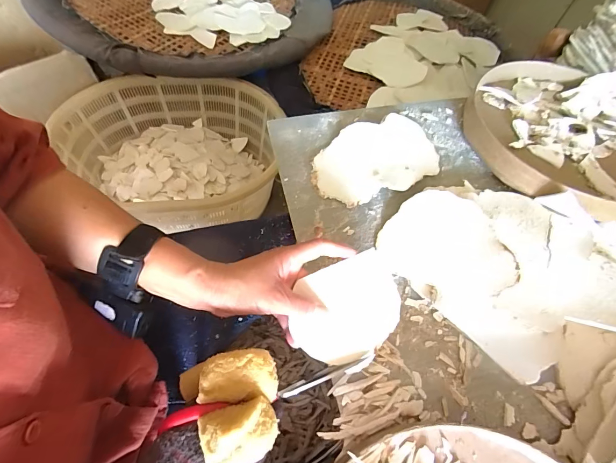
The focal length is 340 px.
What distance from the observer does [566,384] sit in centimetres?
34.6

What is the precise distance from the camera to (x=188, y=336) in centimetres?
39.0

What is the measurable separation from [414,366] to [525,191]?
282mm

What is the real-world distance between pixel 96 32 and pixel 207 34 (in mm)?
291

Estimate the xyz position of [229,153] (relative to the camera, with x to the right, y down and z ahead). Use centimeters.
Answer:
(-25.2, -25.2, 107.8)

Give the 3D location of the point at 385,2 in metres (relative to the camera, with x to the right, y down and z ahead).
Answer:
(0.284, -0.836, 1.225)

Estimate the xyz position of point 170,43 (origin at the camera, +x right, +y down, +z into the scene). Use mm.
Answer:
(-389, -532, 950)

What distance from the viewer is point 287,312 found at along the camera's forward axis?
306mm

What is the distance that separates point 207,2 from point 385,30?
57.6 centimetres

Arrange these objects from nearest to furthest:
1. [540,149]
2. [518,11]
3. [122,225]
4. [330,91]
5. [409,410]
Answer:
1. [122,225]
2. [409,410]
3. [540,149]
4. [330,91]
5. [518,11]

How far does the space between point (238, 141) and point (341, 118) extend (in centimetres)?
66.4

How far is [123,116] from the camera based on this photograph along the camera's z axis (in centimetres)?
100.1

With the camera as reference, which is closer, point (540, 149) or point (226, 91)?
point (540, 149)

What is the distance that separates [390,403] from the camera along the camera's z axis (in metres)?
0.332

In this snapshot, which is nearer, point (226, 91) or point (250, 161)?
point (226, 91)

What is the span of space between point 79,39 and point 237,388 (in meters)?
1.013

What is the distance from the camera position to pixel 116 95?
968mm

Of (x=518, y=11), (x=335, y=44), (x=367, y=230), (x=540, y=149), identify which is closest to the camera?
(x=367, y=230)

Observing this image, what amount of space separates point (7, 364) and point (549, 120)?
67.1 centimetres

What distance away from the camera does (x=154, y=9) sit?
3.404 feet

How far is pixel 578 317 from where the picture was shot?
36.0 cm

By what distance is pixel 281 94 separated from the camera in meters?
0.967

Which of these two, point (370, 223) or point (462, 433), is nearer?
point (462, 433)
